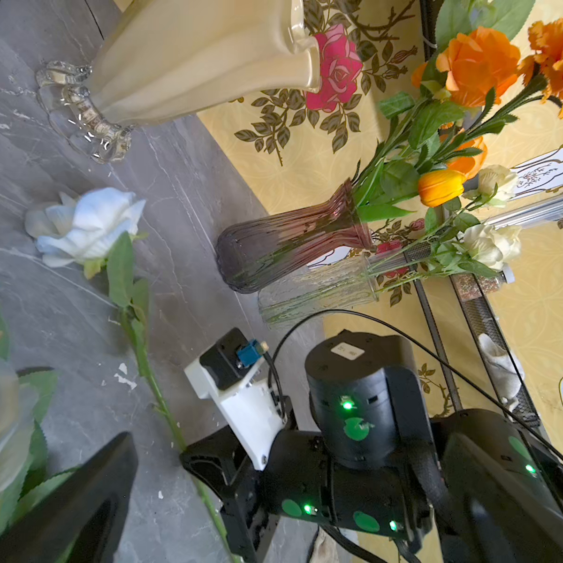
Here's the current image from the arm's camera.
After a vertical cut through the gripper's center, which piece, right or left, should I keep to get rid of the cream-amber vase seen at <187, 53>?
(a) left
(b) right
(b) right
If the small yellow tulip seen at <440, 184> and the purple vase seen at <265, 247> were accidentally swapped, on which side of the purple vase seen at <265, 247> would the small yellow tulip seen at <440, 184> then be, left or right?
(a) left
(b) right
(a) left
A helper must lay a rope straight from the camera to one object. Which requires the longest rope, the purple vase seen at <265, 247> or the cream-amber vase seen at <187, 53>?
(a) the purple vase
(b) the cream-amber vase
(a) the purple vase
On the horizontal interval spanning the centers of the cream-amber vase seen at <187, 53> and the small yellow tulip seen at <440, 184>, which end, left or right, is the small yellow tulip seen at <440, 184> at?
(a) right
(b) left
(a) right
Suppose we store range-from-camera for the purple vase seen at <265, 247> and the cream-amber vase seen at <187, 53>. Which gets the minimum of the two ranges, the purple vase seen at <265, 247> or the cream-amber vase seen at <187, 53>?
(a) the cream-amber vase
(b) the purple vase
(a) the cream-amber vase
